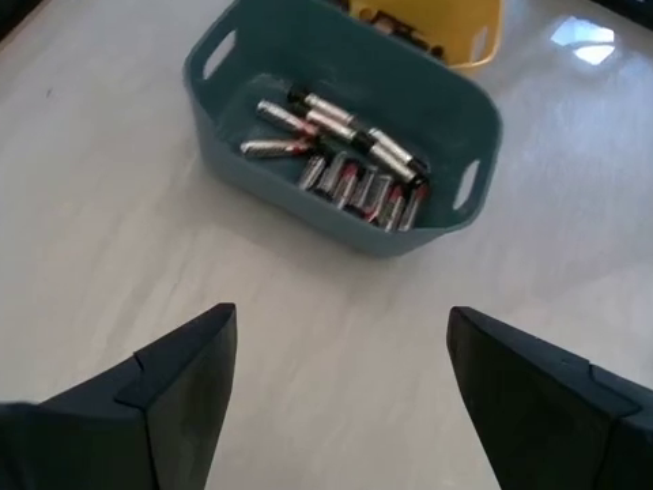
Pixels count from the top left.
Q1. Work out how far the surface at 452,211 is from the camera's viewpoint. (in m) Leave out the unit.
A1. 0.236

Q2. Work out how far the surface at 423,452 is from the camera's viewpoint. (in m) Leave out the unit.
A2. 0.218

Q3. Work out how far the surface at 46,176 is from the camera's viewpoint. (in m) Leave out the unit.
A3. 0.217

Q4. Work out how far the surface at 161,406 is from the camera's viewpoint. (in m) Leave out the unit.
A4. 0.064

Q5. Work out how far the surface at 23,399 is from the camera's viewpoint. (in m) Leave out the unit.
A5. 0.176

